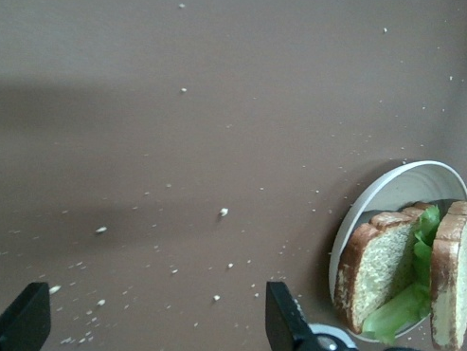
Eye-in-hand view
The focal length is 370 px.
In the pointing direction, the distance still to close between the jaws and the grainy bread slice at column 451, row 286 is 14.6 centimeters.
The distance from the fingertips to the plate at column 420, row 180 is 34.4 centimeters.
The TCP must translate sideways to align with the grainy bread slice at column 451, row 286, by 24.3 centimeters right.
